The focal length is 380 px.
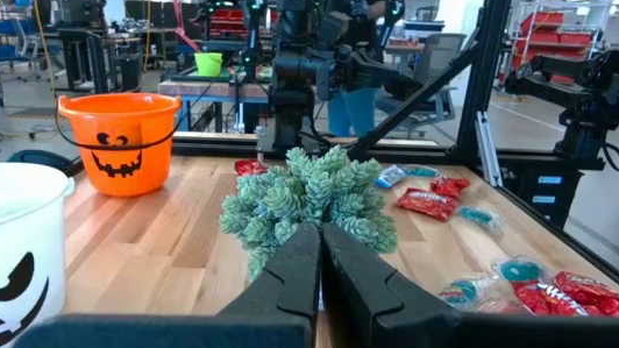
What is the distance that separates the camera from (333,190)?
12.03 inches

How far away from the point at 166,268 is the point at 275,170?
0.568ft

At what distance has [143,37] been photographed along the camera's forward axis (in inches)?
190.55

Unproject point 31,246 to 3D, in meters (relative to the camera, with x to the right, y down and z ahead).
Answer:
(-0.212, 0.055, 0.273)

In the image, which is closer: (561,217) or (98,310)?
(98,310)

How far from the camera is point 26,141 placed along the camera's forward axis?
332.2 centimetres

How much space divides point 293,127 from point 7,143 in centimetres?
367.6

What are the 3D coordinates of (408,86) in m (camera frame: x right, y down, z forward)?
(0.178, -0.157, 0.689)

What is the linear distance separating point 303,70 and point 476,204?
35.3 cm

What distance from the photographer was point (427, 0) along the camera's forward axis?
14.329 ft

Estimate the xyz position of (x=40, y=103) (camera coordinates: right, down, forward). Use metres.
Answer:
(-3.442, -0.909, 4.585)

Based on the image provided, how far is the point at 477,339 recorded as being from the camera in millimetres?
37

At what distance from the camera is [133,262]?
1.330 feet

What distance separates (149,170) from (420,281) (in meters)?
0.40

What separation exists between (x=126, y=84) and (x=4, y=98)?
1.50 meters

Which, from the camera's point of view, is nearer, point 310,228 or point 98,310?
point 310,228

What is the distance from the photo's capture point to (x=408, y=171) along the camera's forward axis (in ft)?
2.39

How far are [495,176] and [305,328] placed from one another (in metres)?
0.74

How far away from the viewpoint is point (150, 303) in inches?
13.64

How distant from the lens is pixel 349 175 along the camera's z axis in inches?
12.43

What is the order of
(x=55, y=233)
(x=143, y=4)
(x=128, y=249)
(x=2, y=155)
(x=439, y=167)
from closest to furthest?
(x=55, y=233), (x=128, y=249), (x=439, y=167), (x=2, y=155), (x=143, y=4)

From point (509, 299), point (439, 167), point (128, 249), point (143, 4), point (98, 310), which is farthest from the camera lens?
point (143, 4)
